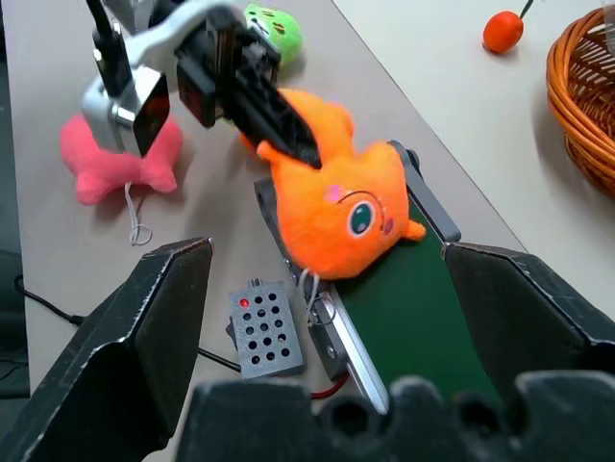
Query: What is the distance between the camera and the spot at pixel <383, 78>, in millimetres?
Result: 422 millimetres, roughly.
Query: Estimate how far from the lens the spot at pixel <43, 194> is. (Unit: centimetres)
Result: About 31.8 centimetres from the camera.
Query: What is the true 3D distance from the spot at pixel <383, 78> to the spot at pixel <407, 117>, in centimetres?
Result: That's roughly 6.6 centimetres.
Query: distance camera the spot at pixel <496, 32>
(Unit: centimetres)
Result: Looks like 43.6 centimetres.
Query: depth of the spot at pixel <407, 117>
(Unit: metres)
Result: Depth: 0.388 metres.
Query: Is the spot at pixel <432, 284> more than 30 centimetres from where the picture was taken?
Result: no
